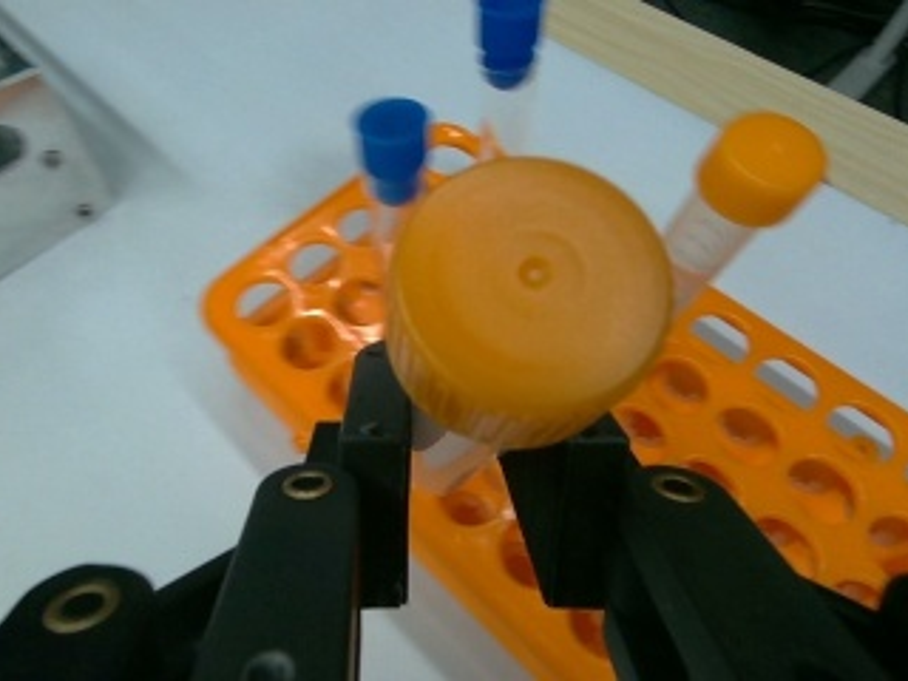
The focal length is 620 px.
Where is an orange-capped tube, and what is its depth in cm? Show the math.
Pixel: (764, 163)
Edges: (696, 174), (754, 232)
Size in the image = √((754 − 696)² + (232 − 174)²) = 82 px
Physical size ≈ 1.6 cm
Distance from the camera = focal length × physical size / size in the image = 620 × 1.6 / 82 = 12.1 cm
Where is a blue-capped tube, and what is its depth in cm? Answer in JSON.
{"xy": [500, 92], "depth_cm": 15.7}
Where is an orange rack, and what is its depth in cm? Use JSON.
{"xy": [864, 492], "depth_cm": 16.6}
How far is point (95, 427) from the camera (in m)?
0.233
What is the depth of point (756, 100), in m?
0.342
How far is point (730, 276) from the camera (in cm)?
25.7
